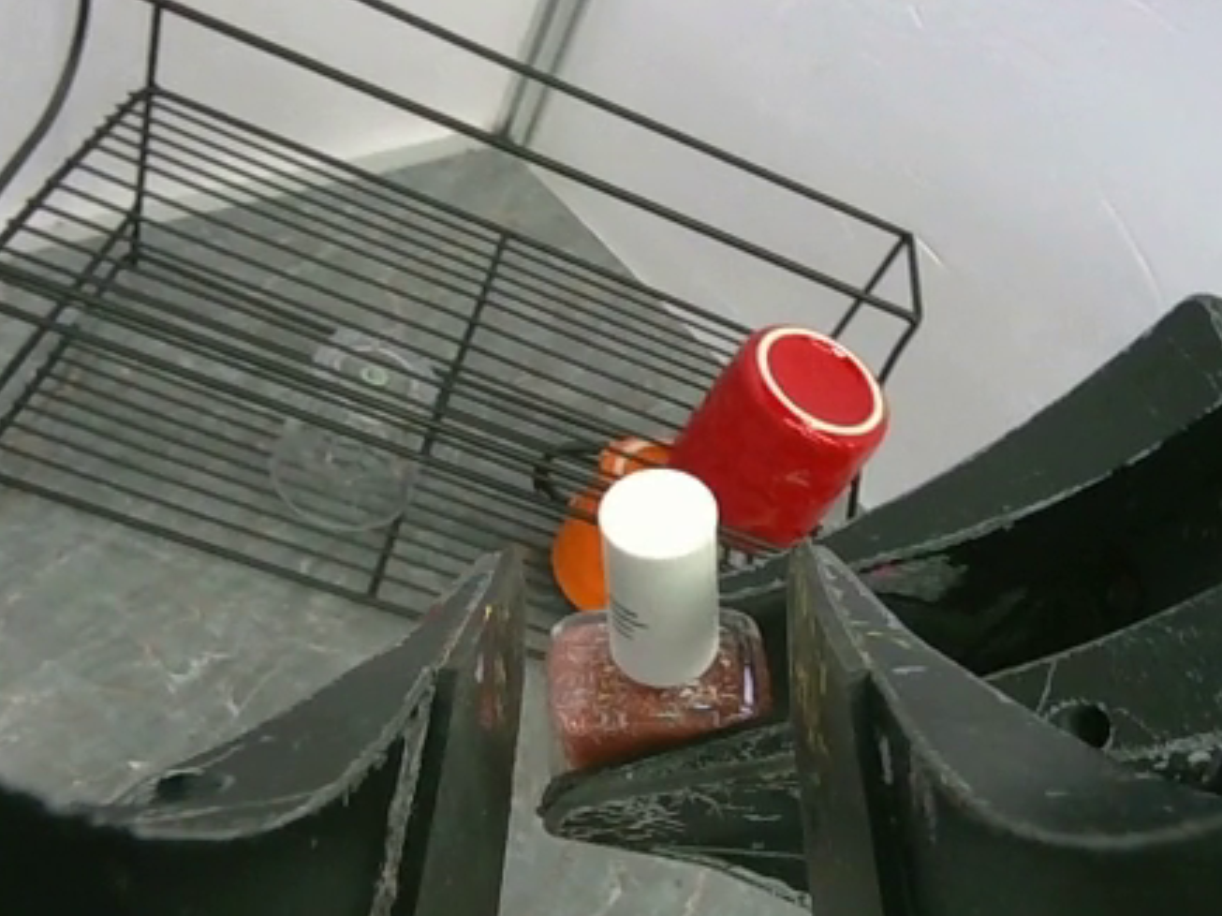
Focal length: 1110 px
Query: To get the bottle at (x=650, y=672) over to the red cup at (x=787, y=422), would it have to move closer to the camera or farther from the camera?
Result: farther
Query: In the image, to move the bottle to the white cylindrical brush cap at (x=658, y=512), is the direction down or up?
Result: up
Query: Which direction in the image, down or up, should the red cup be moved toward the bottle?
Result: down
